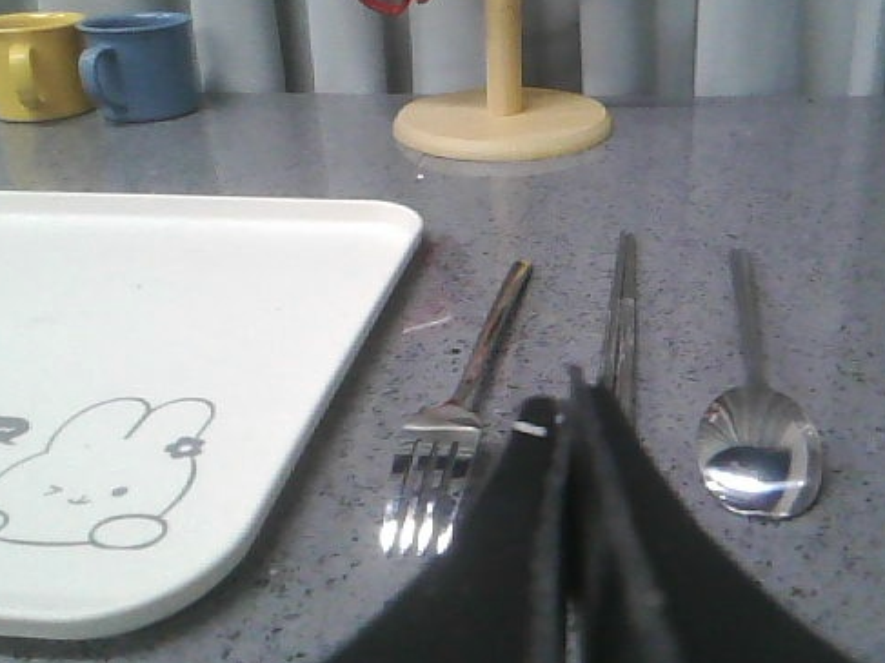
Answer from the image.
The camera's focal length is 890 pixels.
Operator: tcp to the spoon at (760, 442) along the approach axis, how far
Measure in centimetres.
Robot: Approx. 13.3 centimetres.
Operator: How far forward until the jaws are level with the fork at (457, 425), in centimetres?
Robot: Approx. 14.1 centimetres.
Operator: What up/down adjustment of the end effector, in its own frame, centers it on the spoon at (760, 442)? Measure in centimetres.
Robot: 8.8 centimetres down.
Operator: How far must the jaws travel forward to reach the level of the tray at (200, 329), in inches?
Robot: Approx. 8.4 inches.
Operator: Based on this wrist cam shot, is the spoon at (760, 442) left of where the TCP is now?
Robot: No.
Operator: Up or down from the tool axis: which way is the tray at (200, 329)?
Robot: Down.
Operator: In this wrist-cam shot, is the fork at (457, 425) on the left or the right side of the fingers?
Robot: Left.
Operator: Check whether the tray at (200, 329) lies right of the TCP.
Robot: No.
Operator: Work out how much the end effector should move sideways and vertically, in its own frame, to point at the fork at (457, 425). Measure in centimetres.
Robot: 3.5 centimetres left; 8.9 centimetres down.
